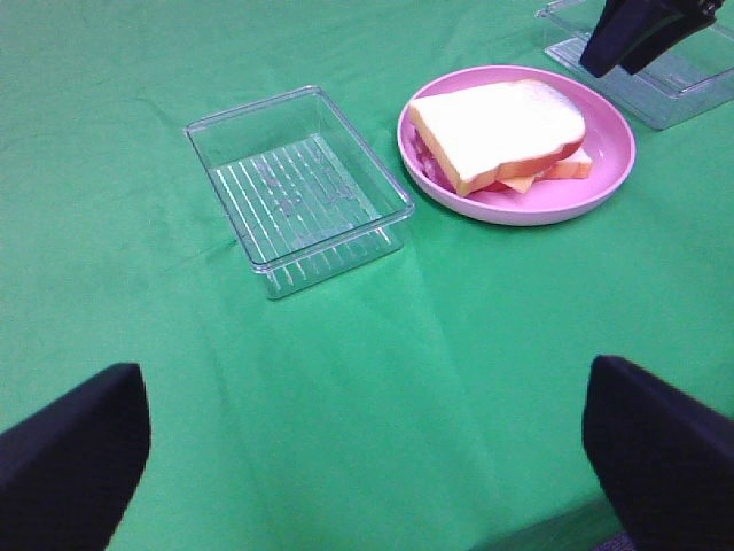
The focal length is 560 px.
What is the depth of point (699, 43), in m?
0.645
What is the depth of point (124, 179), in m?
0.535
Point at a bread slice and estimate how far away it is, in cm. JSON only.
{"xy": [487, 132], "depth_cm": 50.6}
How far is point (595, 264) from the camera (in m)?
0.454
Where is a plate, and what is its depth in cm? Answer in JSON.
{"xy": [552, 201], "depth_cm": 49.5}
